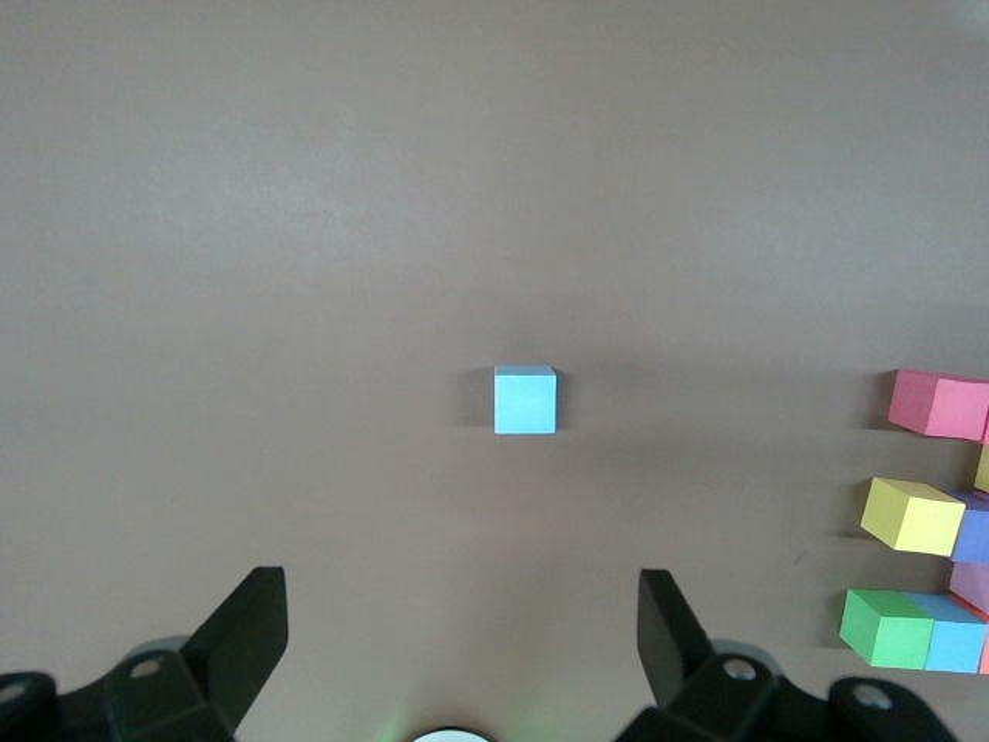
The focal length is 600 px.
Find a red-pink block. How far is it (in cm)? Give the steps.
Location: (938, 405)
Edges: (937, 437), (946, 375)
Apparent size = √((946 - 937)² + (437 - 375)²) = 63 px
Physical size ≈ 6.4 cm
Depth = focal length · physical size / apparent size = 600 · 6.4 / 63 = 61.0 cm
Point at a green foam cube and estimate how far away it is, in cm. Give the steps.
Location: (884, 625)
Edges: (880, 667), (893, 591)
Apparent size = √((893 - 880)² + (667 - 591)²) = 77 px
Physical size ≈ 8.8 cm
Depth = focal length · physical size / apparent size = 600 · 8.8 / 77 = 68.6 cm
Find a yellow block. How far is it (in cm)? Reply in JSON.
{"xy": [912, 517], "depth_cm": 62.2}
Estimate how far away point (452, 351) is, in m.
0.640
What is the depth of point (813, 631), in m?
0.708
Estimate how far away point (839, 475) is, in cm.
67.6
